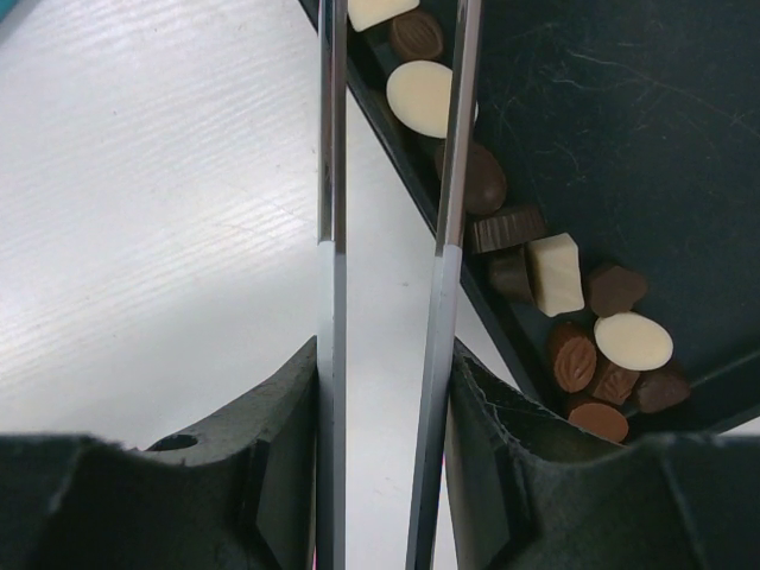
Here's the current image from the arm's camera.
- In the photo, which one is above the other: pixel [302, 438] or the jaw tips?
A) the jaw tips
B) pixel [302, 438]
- A
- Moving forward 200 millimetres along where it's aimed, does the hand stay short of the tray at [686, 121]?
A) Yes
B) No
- B
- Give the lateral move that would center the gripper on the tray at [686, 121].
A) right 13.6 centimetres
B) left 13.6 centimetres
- A
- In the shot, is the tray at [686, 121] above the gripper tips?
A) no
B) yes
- B
